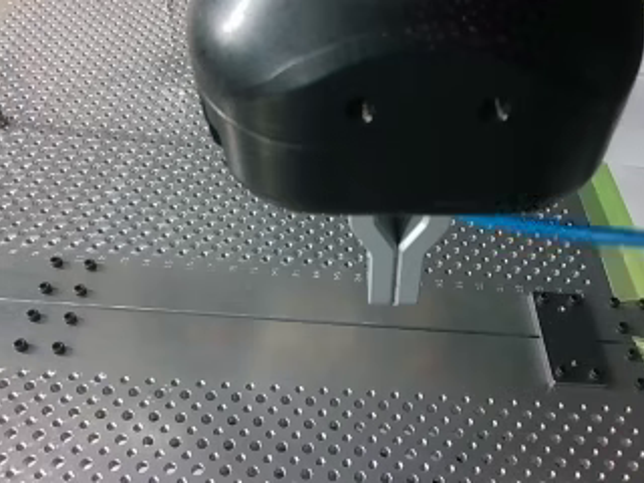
The black plate seen at (568, 337) sits 21.7 inches from the camera.
From the viewpoint of this photo, pixel (459, 308) is 22.4 inches away.
Of pixel (580, 337) and pixel (99, 176), the more distant from the viewpoint is pixel (99, 176).
The distance from the camera to pixel (180, 349) is 20.5 inches.
Between pixel (610, 254) and pixel (174, 371), the nearer to the camera turns out to be pixel (174, 371).
Taking depth into account, pixel (610, 254) and the black plate seen at (568, 337) are 5.2 inches apart.
The depth of pixel (333, 282) is 22.8 inches.
